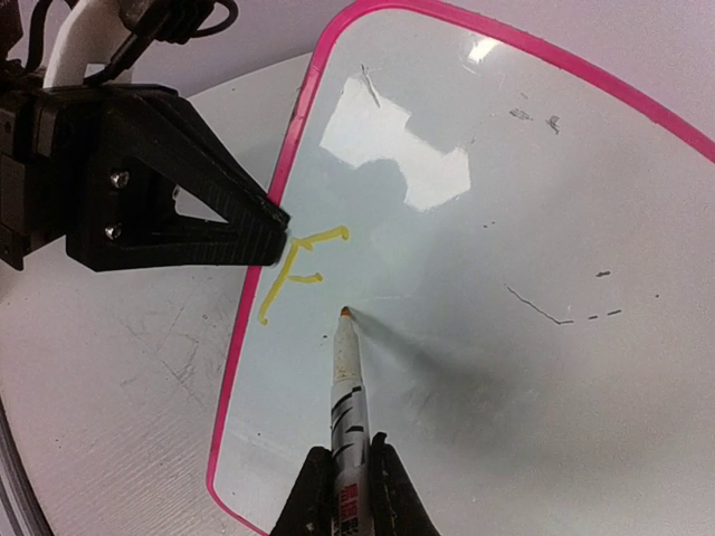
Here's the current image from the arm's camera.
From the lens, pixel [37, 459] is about 9.2 in away.
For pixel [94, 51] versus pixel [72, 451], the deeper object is pixel [72, 451].
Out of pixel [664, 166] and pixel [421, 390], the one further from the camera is pixel [421, 390].
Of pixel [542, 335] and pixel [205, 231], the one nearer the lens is pixel [542, 335].
